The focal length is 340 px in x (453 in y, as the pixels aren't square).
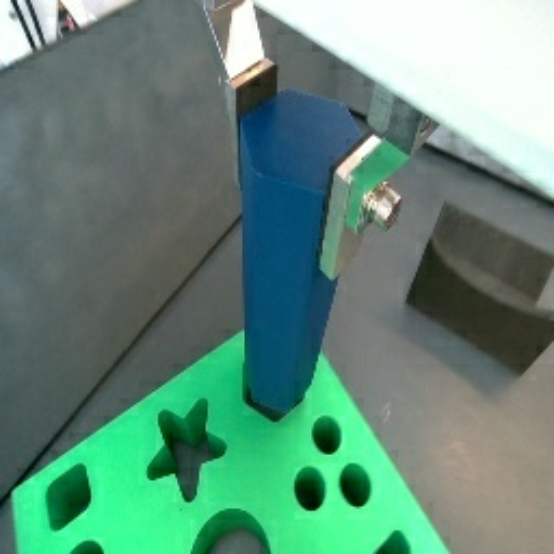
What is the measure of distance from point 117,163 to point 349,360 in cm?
27.6

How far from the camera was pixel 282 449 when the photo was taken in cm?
24.5

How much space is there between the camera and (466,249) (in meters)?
0.39

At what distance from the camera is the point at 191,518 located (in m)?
0.22

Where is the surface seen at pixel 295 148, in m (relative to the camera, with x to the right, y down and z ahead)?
(0.009, -0.037, 0.126)

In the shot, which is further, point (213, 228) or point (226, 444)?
point (213, 228)

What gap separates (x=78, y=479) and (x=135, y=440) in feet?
0.15

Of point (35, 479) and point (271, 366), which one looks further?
point (35, 479)

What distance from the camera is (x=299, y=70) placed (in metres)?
0.50

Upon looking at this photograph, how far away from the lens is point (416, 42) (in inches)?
2.83

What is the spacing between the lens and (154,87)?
368mm

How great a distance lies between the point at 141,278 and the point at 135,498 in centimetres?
17.1

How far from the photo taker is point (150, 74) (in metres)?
0.37

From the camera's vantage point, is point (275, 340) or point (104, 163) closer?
point (275, 340)

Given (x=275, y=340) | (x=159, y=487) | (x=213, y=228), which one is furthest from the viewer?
(x=213, y=228)

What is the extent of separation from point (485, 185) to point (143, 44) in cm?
45.9

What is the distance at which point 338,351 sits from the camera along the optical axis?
34.1 centimetres

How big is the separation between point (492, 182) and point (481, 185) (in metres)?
0.02

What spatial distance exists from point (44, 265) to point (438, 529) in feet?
1.21

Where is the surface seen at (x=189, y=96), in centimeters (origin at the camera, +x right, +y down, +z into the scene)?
(-9.5, -16.0, 39.4)

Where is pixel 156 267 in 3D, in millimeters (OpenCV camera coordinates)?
(-121, -10, 361)

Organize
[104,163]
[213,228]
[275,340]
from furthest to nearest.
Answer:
1. [213,228]
2. [104,163]
3. [275,340]

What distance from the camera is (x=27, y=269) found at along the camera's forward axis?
28.9 cm
